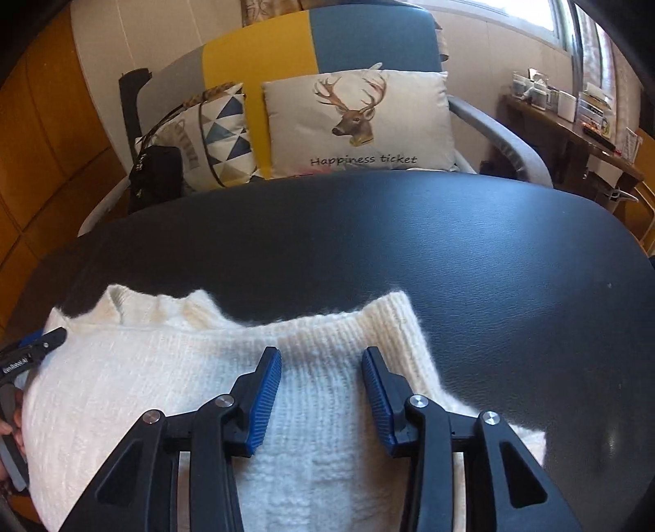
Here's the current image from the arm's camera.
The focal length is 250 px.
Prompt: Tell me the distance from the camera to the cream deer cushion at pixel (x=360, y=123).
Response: Approx. 52.5 cm

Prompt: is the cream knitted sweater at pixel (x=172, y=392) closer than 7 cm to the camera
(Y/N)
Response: N

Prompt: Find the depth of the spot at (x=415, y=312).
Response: Approx. 15.0 cm

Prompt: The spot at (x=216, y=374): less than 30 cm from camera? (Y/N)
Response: Y

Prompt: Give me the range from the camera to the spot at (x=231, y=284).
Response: Approx. 19.2 cm

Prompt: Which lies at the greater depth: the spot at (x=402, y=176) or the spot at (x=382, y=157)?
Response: The spot at (x=382, y=157)

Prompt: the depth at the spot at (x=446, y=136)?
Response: Approx. 52.4 cm

